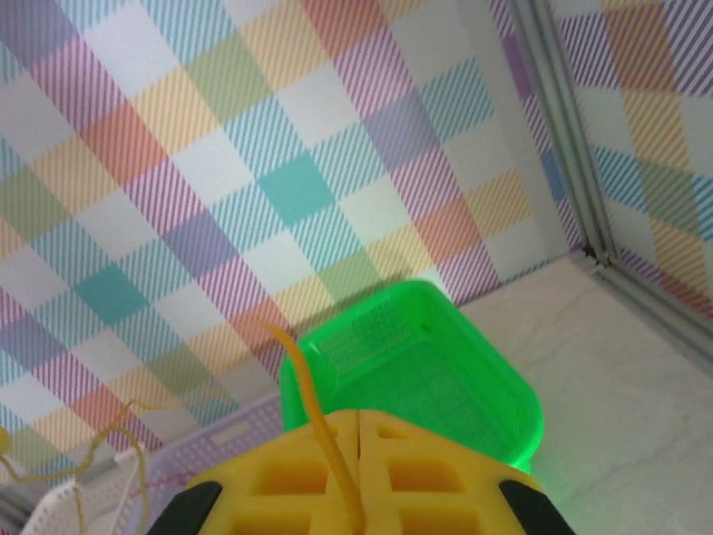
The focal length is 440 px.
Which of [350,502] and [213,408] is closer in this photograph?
[350,502]

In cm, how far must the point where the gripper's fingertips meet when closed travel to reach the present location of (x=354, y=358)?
62.9

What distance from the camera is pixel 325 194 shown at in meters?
0.659

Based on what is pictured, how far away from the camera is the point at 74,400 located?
2.569ft

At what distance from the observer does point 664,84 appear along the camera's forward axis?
429 mm

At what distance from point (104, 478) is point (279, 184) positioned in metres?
0.568

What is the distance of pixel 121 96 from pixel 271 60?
20.5cm

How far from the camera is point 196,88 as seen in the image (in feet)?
1.910

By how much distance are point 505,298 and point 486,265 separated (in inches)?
2.66

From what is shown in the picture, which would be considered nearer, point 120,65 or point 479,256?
point 120,65

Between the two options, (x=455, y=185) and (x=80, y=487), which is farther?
(x=80, y=487)

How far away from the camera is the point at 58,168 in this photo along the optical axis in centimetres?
61.2

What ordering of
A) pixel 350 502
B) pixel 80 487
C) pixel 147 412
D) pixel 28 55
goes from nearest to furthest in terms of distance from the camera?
pixel 350 502 < pixel 28 55 < pixel 80 487 < pixel 147 412

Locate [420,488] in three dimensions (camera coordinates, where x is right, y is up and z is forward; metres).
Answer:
(0.012, -0.037, 0.074)

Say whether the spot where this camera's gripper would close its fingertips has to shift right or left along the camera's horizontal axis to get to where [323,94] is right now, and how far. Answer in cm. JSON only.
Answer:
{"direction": "left", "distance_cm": 3.9}

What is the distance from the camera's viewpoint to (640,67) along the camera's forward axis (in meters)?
0.450

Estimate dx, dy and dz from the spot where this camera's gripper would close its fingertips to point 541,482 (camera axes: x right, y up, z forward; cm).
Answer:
(19.1, -18.0, 34.5)

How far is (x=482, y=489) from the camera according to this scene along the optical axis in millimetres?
62

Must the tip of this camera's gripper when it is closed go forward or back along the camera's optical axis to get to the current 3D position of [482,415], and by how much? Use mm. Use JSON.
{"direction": "forward", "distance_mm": 436}

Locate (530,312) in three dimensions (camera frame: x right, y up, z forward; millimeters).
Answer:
(263, -64, 639)

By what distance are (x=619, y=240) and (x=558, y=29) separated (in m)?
0.326

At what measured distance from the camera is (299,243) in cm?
69.0

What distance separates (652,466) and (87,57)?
0.781 meters

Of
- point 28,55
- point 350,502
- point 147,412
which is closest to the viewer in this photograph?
point 350,502

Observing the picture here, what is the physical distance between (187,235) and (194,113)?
0.182 m

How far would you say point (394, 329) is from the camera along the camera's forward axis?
2.319 feet

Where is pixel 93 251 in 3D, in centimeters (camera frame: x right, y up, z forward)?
(-39.7, 2.7, 66.7)
